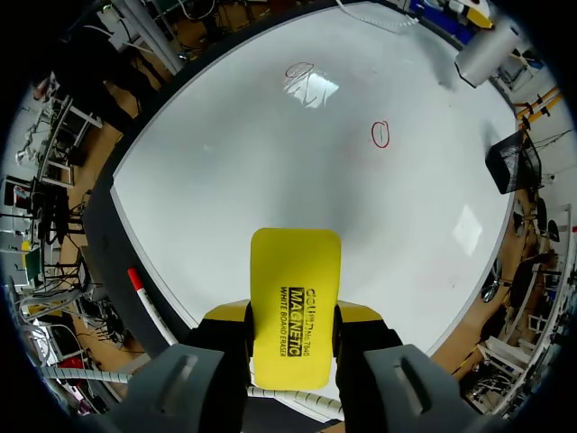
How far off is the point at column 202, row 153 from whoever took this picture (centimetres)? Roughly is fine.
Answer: 22 centimetres
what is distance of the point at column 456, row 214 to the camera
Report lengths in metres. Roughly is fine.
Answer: 0.18 metres
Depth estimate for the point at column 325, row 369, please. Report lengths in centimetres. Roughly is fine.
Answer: 8 centimetres
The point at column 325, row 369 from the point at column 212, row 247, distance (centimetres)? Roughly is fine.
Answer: 17 centimetres
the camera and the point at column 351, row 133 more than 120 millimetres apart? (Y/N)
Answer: Y
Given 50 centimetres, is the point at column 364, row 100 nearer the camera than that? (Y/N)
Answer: Y
